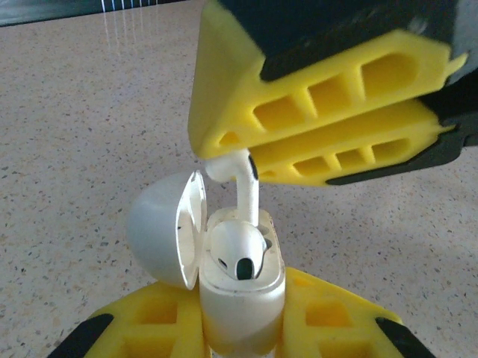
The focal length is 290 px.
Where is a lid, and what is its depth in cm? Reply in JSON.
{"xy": [166, 220], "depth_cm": 6.1}
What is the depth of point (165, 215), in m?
0.061
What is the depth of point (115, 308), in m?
0.064
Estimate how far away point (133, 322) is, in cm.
6.1
